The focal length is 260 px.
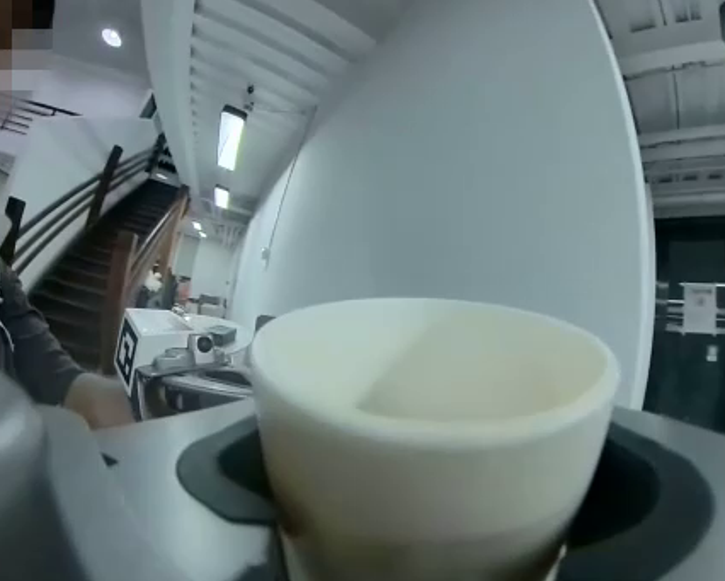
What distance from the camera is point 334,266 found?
31.07 inches

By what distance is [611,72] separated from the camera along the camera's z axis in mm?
164

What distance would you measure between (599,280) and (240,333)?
1.943 m

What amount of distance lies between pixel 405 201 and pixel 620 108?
412mm

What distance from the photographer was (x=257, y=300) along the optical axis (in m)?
1.942

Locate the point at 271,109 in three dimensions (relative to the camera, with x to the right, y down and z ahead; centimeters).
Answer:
(-92.0, -162.5, 209.1)

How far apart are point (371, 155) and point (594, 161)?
636 mm

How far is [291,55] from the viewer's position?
1.416m

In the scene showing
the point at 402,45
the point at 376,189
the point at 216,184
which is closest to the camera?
the point at 376,189

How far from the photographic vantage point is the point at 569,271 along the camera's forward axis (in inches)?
8.50

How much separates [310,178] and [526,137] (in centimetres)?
125.7

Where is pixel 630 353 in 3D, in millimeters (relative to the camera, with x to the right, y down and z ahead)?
(235, 64, 150)

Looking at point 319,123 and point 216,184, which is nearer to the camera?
point 319,123

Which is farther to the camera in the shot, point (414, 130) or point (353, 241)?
point (353, 241)

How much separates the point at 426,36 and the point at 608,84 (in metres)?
0.749

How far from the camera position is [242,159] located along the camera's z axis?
3221 mm

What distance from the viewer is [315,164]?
1.347 meters

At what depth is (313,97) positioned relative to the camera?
1.829m

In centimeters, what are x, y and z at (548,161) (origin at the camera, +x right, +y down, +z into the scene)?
(23.3, -16.9, 24.9)

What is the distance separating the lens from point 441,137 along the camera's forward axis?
0.451 metres

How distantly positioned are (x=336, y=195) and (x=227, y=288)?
166.05 inches

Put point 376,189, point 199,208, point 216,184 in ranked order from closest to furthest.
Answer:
point 376,189 < point 216,184 < point 199,208

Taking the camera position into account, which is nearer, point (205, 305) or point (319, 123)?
point (319, 123)
